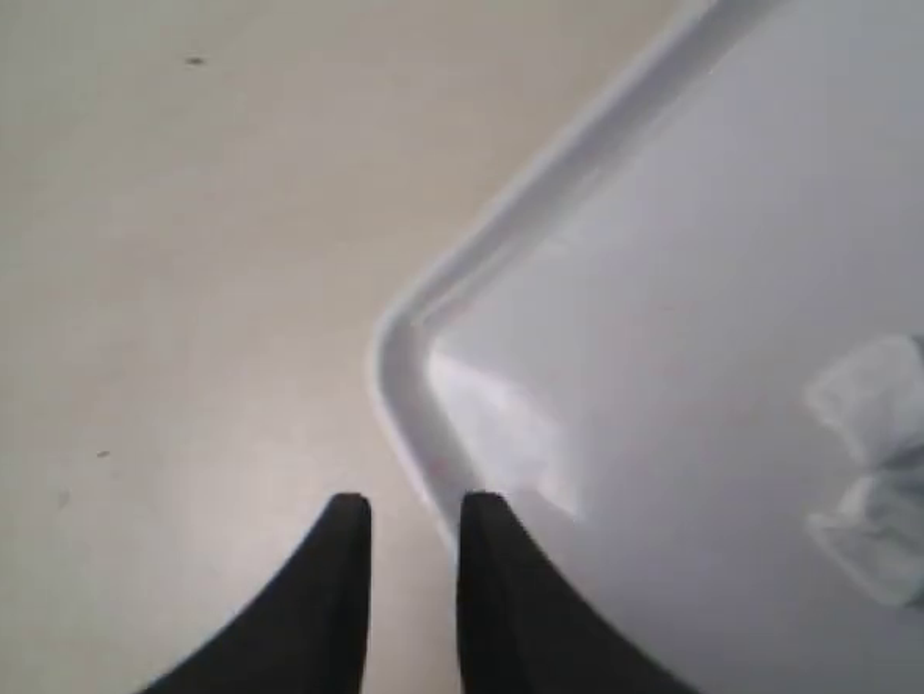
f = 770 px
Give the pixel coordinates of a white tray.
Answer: (392,337)
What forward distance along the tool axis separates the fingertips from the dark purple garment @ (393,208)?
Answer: I don't see a dark purple garment.
